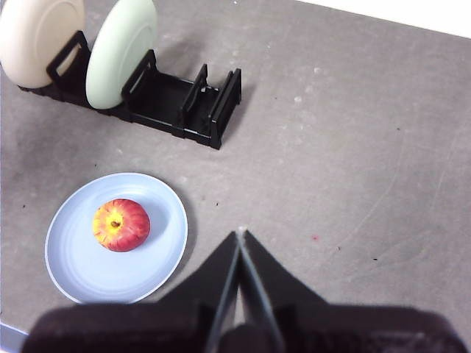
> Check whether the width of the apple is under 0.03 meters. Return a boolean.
False
